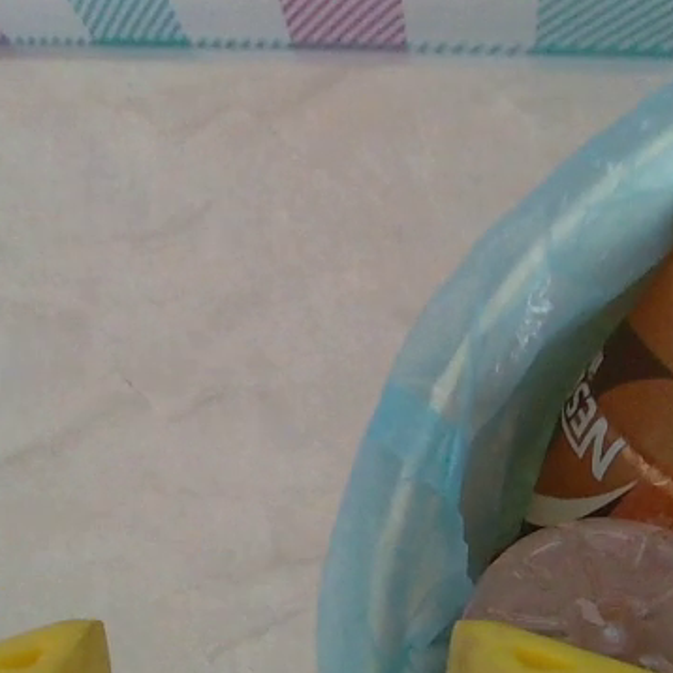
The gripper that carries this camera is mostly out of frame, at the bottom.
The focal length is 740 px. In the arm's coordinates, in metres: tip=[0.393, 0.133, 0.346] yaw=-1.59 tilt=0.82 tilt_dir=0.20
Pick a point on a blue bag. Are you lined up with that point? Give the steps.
Blue bag: pixel (491, 359)
Spot straight below the gripper: (326, 656)
Error right in the image ≈ 0.032 m
Error up in the image ≈ 0.052 m
Image right, in the arm's axes = (cos(yaw), sin(yaw)) = (cos(-1.59), sin(-1.59)) = (-0.019, -1.000)
Image up, in the arm's axes = (-sin(yaw), cos(yaw)) = (1.000, -0.019)
Move = error right * image right + error up * image up = 0.032 * (-0.019, -1.000) + 0.052 * (1.000, -0.019) = (0.051, -0.033) m
New position = tip + move = (0.393, 0.133) + (0.051, -0.033) = (0.444, 0.100) m
Distance to move = sqrt(0.051^2 + (-0.033)^2) = 0.061 m
Lined up (within 0.02 m)? 0.061 >= 0.02, so no
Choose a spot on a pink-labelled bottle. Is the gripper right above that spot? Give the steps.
Pink-labelled bottle: pixel (628, 591)
Spot straight below the gripper: (326, 656)
Error right in the image ≈ 0.056 m
Error up in the image ≈ 0.012 m
Image right, in the arm's axes = (cos(yaw), sin(yaw)) = (cos(-1.59), sin(-1.59)) = (-0.019, -1.000)
Image up, in the arm's axes = (-sin(yaw), cos(yaw)) = (1.000, -0.019)
Move = error right * image right + error up * image up = 0.056 * (-0.019, -1.000) + 0.012 * (1.000, -0.019) = (0.011, -0.056) m
New position = tip + move = (0.393, 0.133) + (0.011, -0.056) = (0.404, 0.077) m
Distance to move = sqrt(0.011^2 + (-0.056)^2) = 0.057 m
Lined up (within 0.02 m)? 0.057 >= 0.02, so no
